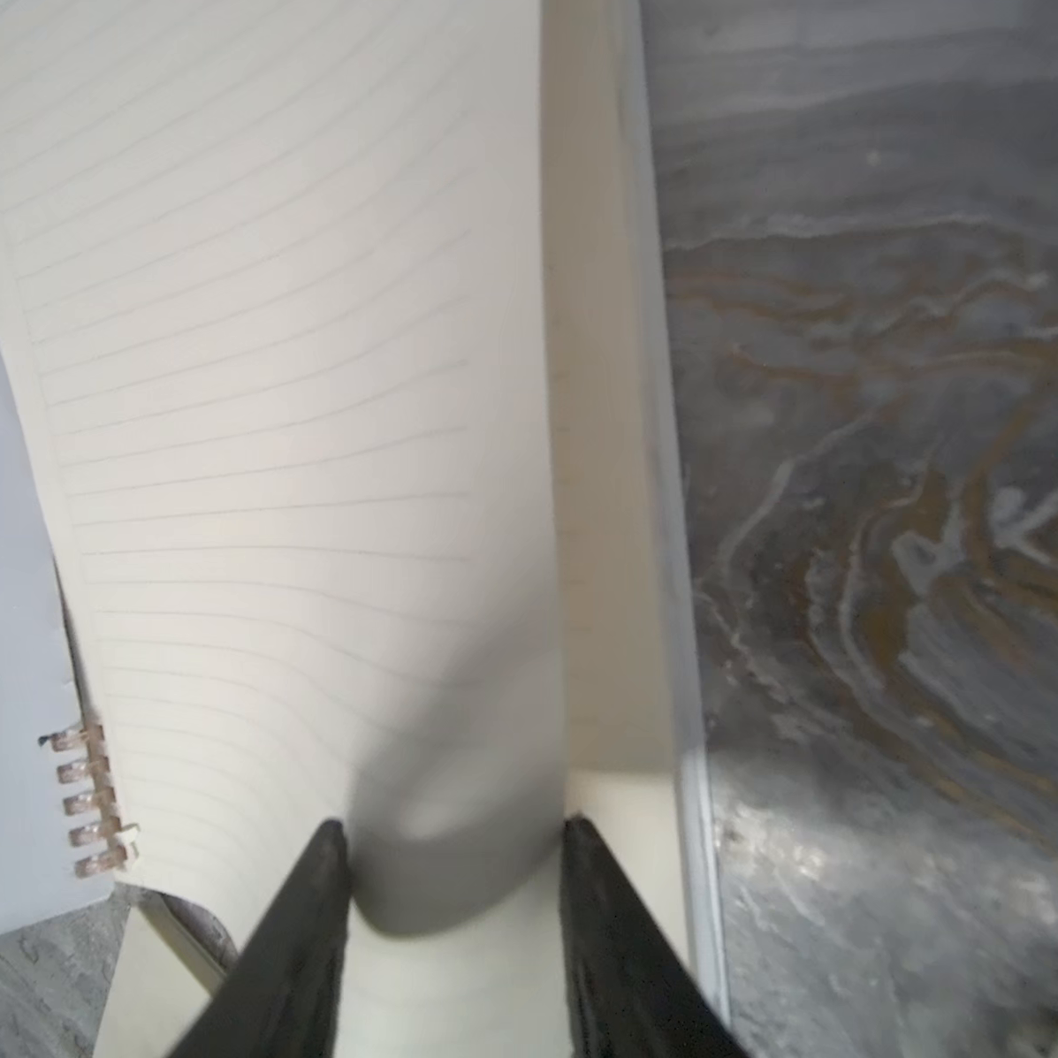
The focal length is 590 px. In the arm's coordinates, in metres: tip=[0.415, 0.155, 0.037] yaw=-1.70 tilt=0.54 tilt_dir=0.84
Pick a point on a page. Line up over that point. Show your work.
Page: pixel (252, 179)
Going straight down, the gripper lands at: (528, 762)
Offset right in the image ~ -0.045 m
Offset up in the image ~ 0.103 m
Image right, in the arm's axes = (cos(yaw), sin(yaw)) = (cos(-1.70), sin(-1.70)) = (-0.129, -0.992)
Image up, in the arm's axes = (-sin(yaw), cos(yaw)) = (0.992, -0.129)
Move = offset right * image right + offset up * image up = -0.045 * (-0.129, -0.992) + 0.103 * (0.992, -0.129) = (0.108, 0.031) m
Target = tip + move = (0.415, 0.155) + (0.108, 0.031) = (0.523, 0.186) m
Distance to move = sqrt(0.108**2 + 0.031**2) = 0.112 m
Lined up to begin with (within 0.02 m)? 0.112 >= 0.02, so no
